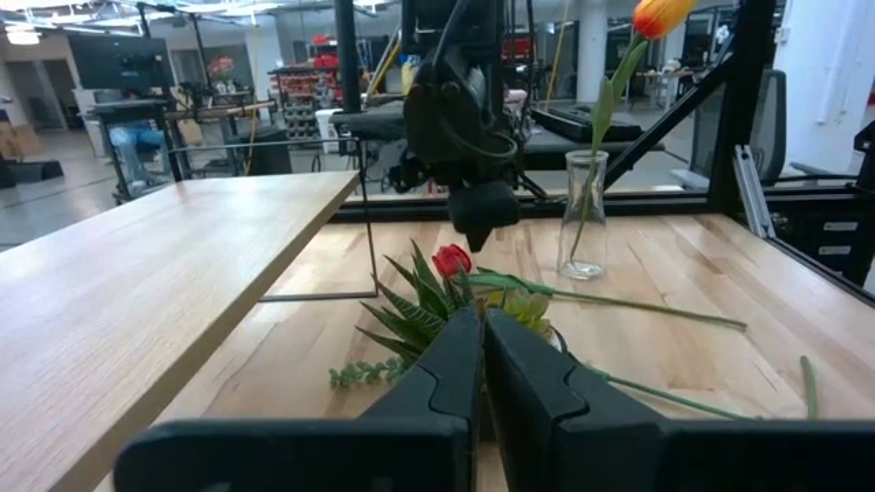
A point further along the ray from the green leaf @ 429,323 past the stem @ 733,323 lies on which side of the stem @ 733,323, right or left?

right

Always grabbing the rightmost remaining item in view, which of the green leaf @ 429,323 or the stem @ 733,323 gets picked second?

the green leaf

